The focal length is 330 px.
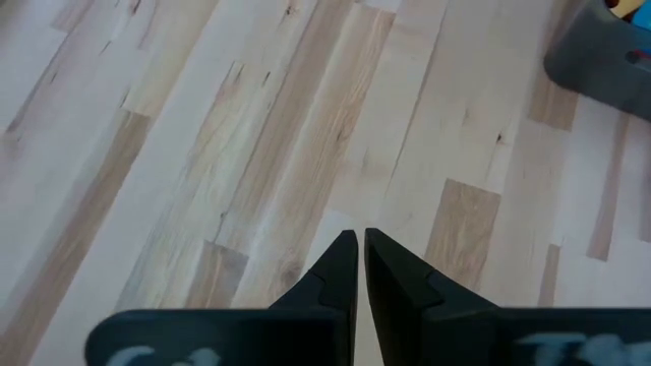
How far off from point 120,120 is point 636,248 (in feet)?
1.475

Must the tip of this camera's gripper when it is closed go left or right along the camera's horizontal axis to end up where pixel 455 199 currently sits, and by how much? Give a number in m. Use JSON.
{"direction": "right", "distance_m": 0.094}

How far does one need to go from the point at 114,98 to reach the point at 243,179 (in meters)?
0.154

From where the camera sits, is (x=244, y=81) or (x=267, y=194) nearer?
(x=267, y=194)

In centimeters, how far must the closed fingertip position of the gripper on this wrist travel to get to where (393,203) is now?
16.9

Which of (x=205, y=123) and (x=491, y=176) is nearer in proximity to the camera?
(x=491, y=176)

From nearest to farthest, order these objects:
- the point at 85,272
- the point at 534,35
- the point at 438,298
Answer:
the point at 438,298 → the point at 85,272 → the point at 534,35

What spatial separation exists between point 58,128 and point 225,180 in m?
0.172

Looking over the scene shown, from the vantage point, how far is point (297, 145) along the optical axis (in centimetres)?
28.9

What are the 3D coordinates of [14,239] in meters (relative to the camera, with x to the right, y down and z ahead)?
(-0.269, 0.045, 0.280)

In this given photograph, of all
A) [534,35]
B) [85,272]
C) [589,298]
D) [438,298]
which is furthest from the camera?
[534,35]

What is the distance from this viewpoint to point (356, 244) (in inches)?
3.59

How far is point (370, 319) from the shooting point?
0.251 m

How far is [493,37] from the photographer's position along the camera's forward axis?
30.7 cm

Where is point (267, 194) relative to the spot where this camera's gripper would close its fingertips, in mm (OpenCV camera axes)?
(-62, -12, 170)

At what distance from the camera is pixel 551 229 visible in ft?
0.855

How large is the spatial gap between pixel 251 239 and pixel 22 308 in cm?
19.3

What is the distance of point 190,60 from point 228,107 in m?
0.066

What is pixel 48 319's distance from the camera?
262mm

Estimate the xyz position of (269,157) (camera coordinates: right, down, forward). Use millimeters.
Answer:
(-52, -26, 288)

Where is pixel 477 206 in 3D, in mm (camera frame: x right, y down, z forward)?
(122, 16, 268)

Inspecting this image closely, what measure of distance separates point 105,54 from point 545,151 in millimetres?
421

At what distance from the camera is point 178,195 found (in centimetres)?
28.3

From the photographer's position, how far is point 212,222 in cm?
27.6

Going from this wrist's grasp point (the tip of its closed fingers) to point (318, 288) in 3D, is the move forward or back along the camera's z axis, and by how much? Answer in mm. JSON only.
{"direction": "back", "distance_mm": 44}

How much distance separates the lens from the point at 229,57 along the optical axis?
1.036ft

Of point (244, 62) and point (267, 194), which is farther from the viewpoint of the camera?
point (244, 62)
